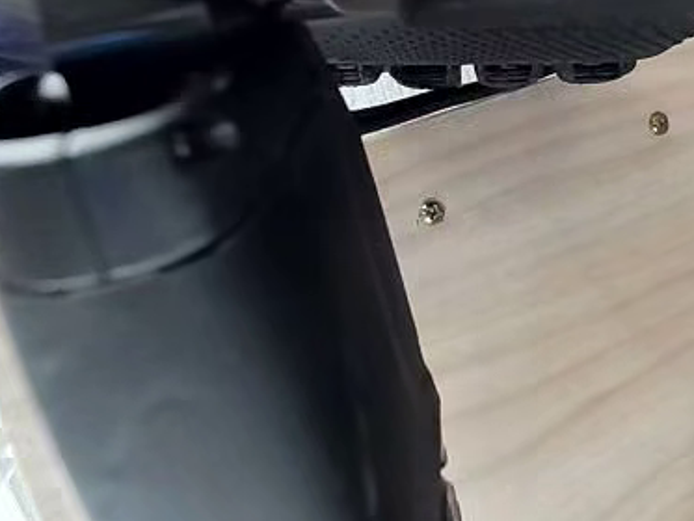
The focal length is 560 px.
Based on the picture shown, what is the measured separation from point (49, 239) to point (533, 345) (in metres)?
0.160

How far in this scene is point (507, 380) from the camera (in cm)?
18.1

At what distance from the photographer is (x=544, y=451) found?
0.614ft

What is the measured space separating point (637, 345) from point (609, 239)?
1.57 inches

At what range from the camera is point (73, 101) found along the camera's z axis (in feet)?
0.166

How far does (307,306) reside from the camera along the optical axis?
0.054m

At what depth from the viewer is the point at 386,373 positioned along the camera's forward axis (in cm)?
6.2

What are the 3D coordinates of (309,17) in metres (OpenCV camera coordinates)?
(-0.004, -0.026, 0.058)

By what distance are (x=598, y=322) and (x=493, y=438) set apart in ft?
0.172

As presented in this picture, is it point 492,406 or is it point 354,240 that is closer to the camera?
point 354,240

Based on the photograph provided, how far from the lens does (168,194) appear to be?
4.8 cm

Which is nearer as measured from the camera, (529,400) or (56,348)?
(56,348)

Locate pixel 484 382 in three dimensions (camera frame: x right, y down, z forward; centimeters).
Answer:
(4.4, 3.9, 18.0)

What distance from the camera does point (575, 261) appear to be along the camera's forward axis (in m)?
0.182

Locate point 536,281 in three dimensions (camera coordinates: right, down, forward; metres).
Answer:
(0.062, 0.007, 0.180)

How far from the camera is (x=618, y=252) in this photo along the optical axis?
0.186 meters

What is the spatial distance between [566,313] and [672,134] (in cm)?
7.5

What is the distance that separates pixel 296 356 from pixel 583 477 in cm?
17.4

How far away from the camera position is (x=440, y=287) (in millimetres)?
173

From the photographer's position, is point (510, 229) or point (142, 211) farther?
point (510, 229)

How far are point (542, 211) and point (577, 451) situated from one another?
3.26 inches
